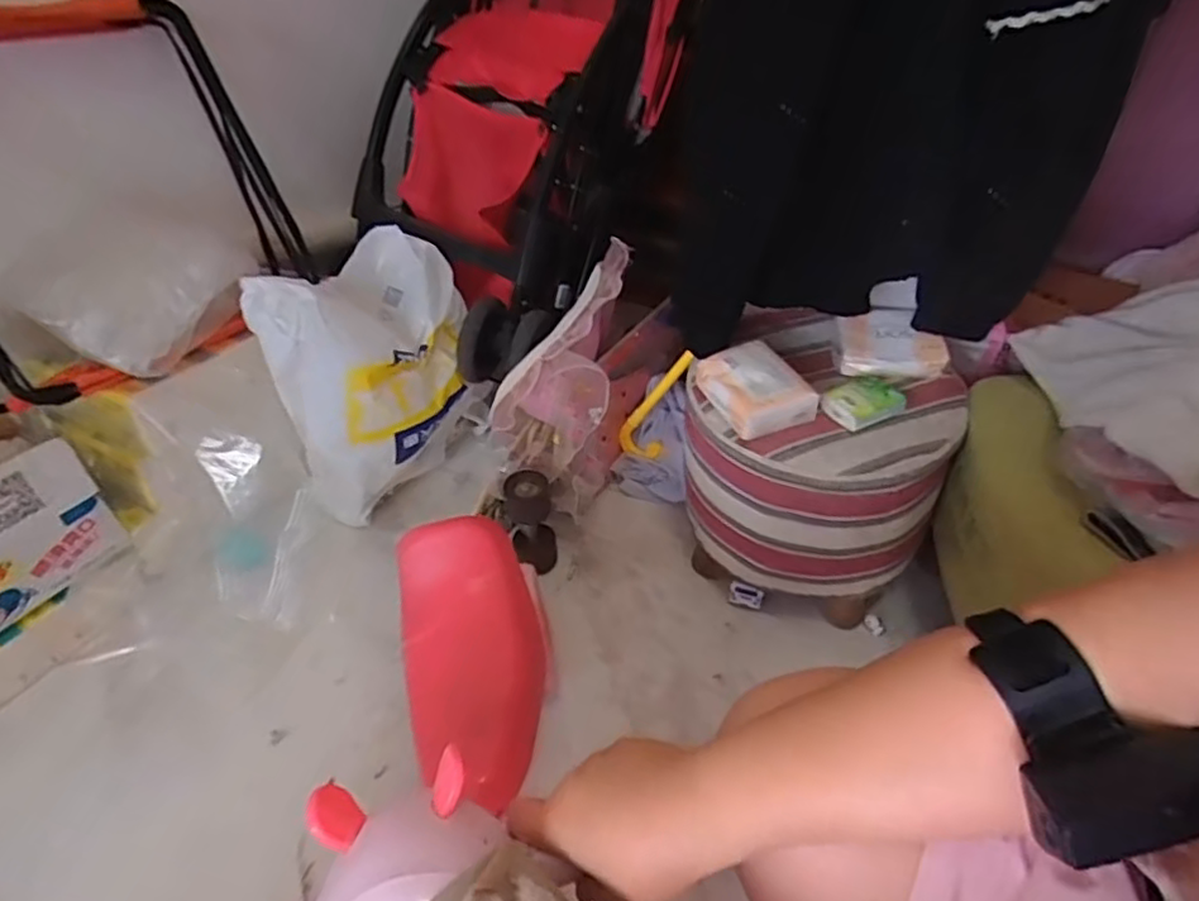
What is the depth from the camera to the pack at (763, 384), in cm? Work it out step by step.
Opposite edges: (693, 367), (817, 413)
Physical size parallel to the image plane ≈ 14.2 cm
Size in pixels = √((817 − 693)² + (413 − 367)²) = 132 px
Focal length ≈ 710 px
Depth = focal length × physical size ÷ size in pixels = 710 × 14.2 ÷ 132 = 76.4 cm
